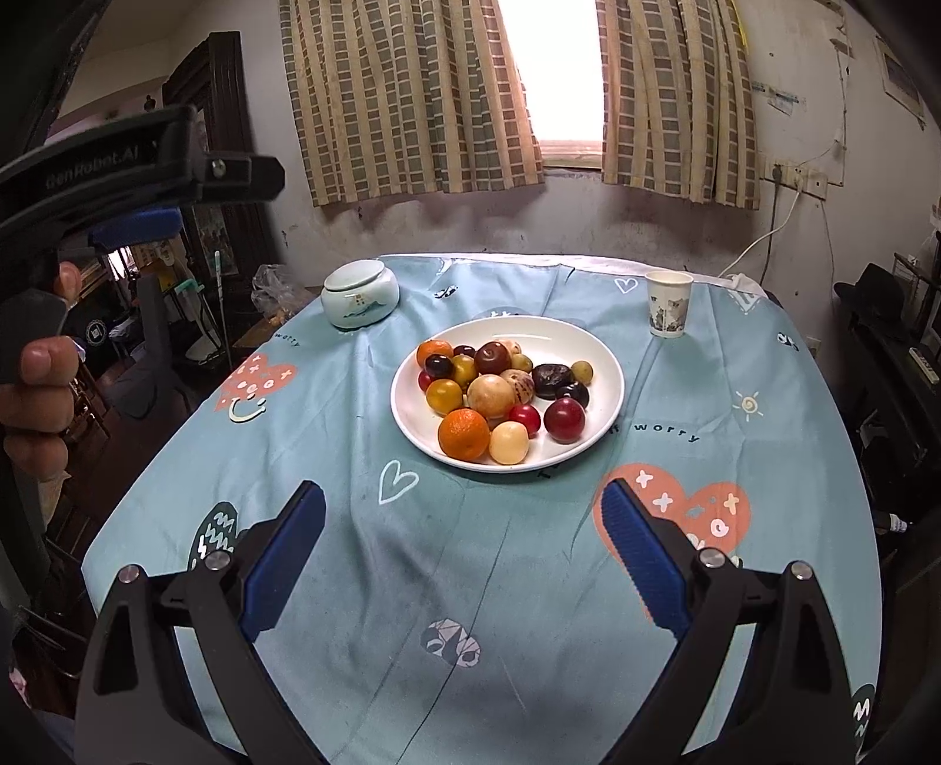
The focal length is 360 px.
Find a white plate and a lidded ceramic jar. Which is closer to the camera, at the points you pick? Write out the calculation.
White plate: pixel (606, 412), depth ≈ 34.3 cm
Lidded ceramic jar: pixel (360, 293), depth ≈ 54.3 cm
Depths: 34.3 < 54.3
Closer: white plate
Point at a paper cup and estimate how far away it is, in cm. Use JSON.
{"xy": [668, 303], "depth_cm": 42.1}
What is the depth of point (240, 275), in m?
1.404
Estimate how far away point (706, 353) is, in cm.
40.8
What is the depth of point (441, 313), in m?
0.574
